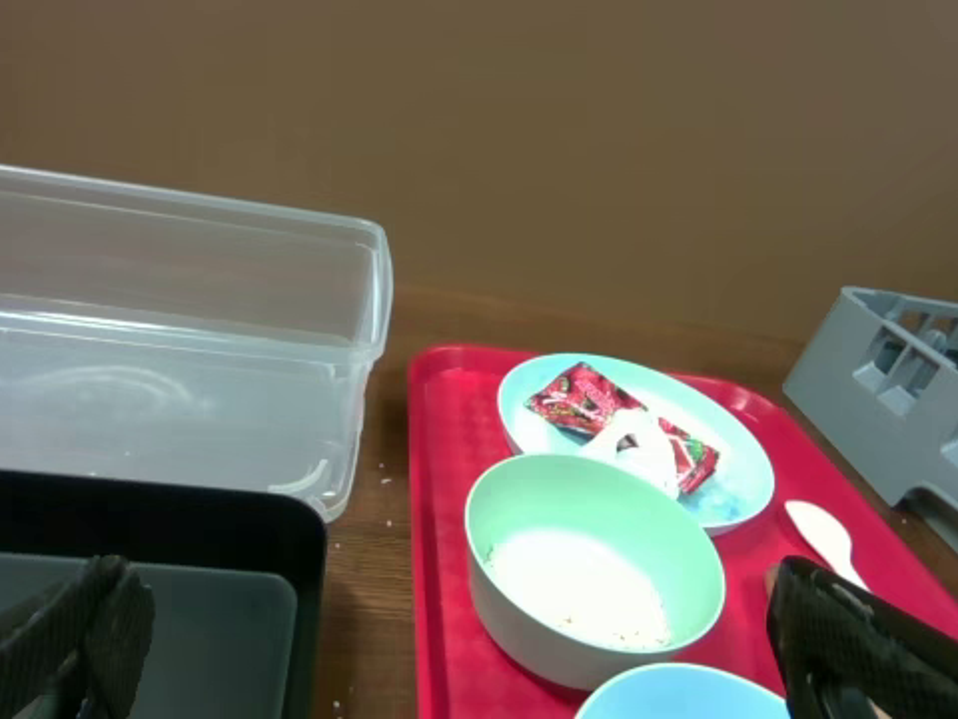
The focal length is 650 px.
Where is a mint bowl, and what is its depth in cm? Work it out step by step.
Pixel: (595, 570)
Opposite edges: (470, 572), (723, 572)
Span in the image = 723 − 470 = 253 px
True span ≈ 11.7 cm
Depth = focal length × true span ÷ span in the image = 650 × 11.7 ÷ 253 = 30.1 cm
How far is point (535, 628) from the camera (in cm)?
25.7
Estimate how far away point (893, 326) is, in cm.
47.2
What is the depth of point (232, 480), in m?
0.34
